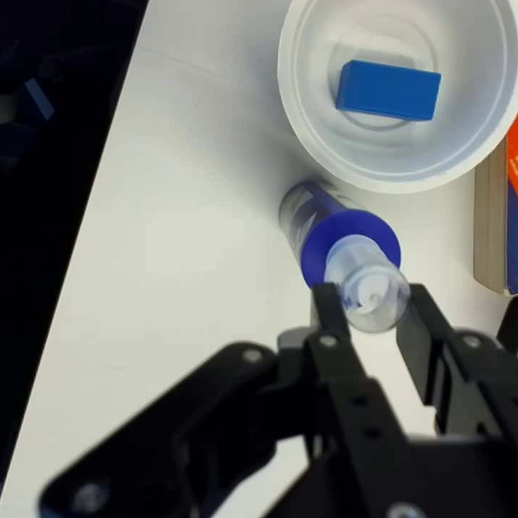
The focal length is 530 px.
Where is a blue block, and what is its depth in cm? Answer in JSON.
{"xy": [386, 91], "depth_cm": 34.4}
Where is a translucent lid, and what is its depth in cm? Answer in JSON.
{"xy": [373, 288], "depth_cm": 16.9}
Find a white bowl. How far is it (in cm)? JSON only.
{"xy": [460, 38], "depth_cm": 35.6}
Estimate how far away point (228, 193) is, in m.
0.389
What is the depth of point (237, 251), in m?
0.401
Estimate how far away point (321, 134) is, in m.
0.338
